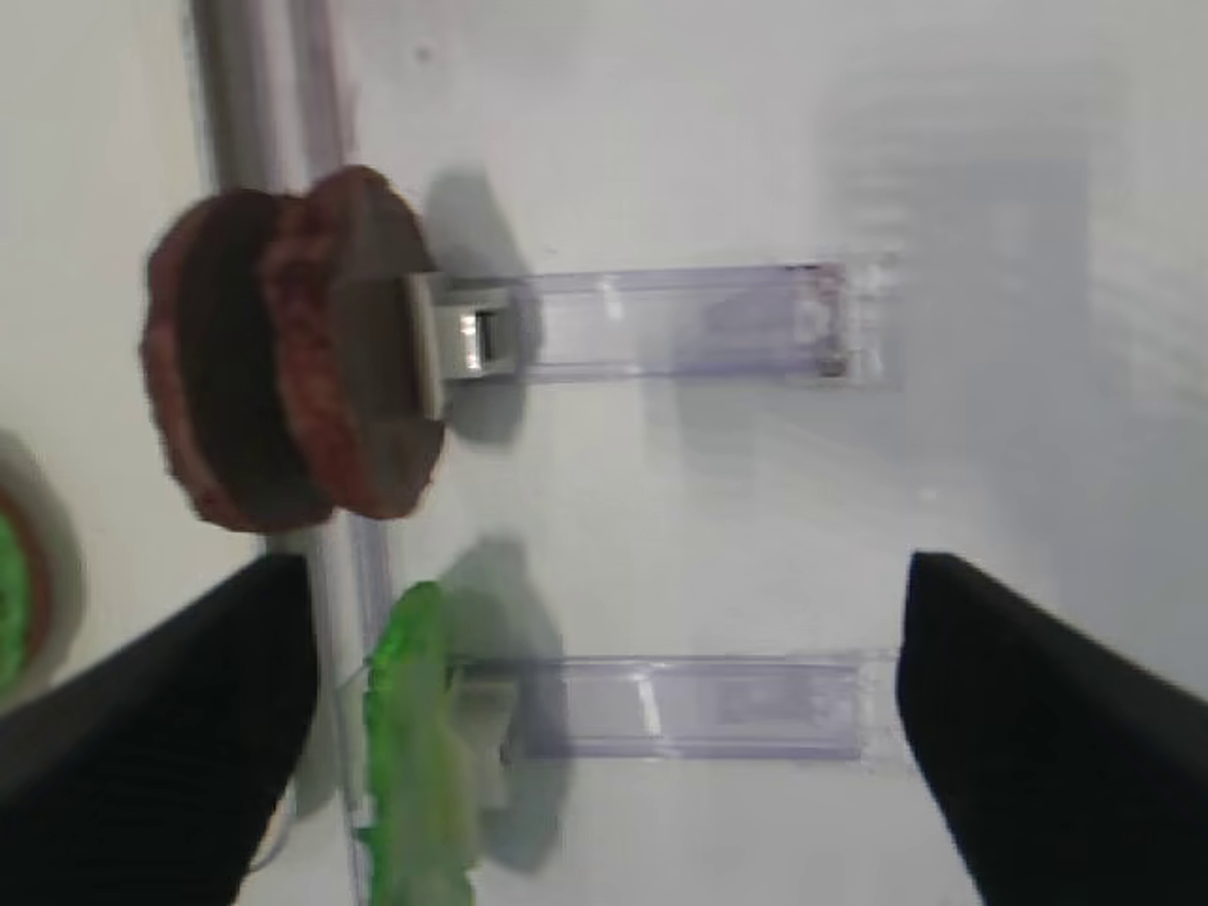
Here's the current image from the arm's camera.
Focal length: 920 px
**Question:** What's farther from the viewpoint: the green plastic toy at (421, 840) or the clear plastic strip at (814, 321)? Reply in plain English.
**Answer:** That would be the clear plastic strip.

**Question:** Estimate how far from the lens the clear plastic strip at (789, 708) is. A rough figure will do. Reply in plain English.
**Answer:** Maybe 30 centimeters.

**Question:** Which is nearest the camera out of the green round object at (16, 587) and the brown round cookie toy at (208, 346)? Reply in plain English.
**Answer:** Should be the brown round cookie toy.

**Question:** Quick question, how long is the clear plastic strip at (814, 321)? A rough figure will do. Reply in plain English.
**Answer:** Best guess, 11 centimeters.

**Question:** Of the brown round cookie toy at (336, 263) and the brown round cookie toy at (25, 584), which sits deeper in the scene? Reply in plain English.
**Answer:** The brown round cookie toy at (25, 584) sits farther back.

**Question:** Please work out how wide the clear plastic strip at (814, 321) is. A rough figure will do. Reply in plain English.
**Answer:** Roughly 3 centimeters.

